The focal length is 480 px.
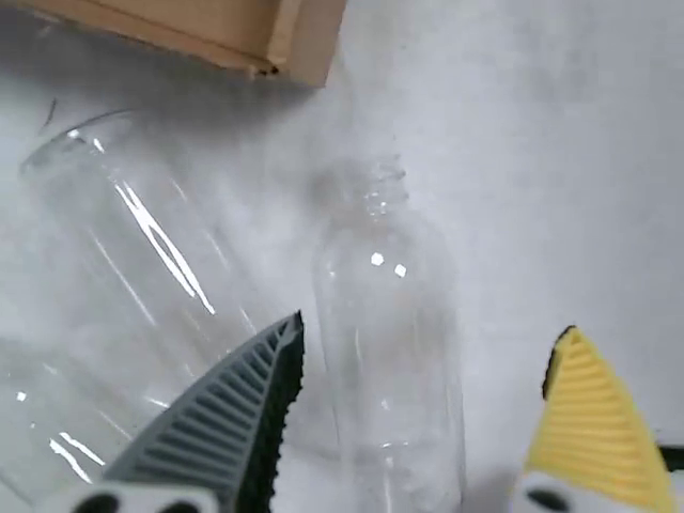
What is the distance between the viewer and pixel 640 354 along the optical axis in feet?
0.550

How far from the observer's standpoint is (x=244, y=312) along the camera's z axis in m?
0.180

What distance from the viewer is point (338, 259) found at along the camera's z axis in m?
0.172

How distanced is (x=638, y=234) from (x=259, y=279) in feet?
0.425

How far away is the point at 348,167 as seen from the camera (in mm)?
164

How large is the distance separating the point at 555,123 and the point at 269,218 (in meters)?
0.099

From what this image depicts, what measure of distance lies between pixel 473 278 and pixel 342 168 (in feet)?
0.195

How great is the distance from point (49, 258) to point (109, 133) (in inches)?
2.19

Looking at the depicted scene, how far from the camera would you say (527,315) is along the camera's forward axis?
0.553 ft

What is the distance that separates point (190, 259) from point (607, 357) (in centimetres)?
15.3

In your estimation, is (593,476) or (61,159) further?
(61,159)

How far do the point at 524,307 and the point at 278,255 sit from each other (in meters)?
0.088

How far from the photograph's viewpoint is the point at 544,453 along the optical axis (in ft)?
0.274

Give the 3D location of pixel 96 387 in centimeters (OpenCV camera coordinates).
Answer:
(-10.0, 5.3, 19.7)

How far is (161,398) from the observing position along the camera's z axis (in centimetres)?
19.4

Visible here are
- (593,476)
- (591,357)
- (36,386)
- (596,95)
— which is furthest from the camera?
(36,386)

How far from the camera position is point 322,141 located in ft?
0.534

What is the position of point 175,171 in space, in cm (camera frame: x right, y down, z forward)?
(-5.9, -3.0, 17.1)

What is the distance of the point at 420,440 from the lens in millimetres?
185

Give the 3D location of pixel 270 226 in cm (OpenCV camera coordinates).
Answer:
(-2.6, -1.1, 17.1)

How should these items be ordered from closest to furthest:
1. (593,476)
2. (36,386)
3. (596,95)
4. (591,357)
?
(593,476) < (591,357) < (596,95) < (36,386)

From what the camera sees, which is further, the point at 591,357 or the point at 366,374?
the point at 366,374
